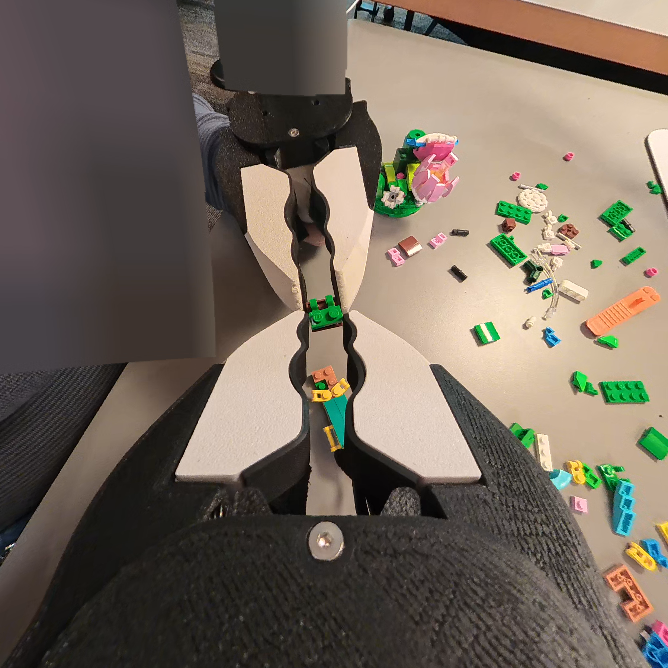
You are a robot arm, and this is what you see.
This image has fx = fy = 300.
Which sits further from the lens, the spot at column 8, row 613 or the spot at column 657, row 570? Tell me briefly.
Farther: the spot at column 657, row 570
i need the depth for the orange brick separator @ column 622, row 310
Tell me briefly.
About 10.3 in from the camera.
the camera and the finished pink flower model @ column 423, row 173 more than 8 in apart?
Yes
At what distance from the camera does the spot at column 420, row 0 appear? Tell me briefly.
I'd estimate 15.3 in.
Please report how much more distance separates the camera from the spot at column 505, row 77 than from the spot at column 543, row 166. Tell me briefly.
Just about 2.2 in.
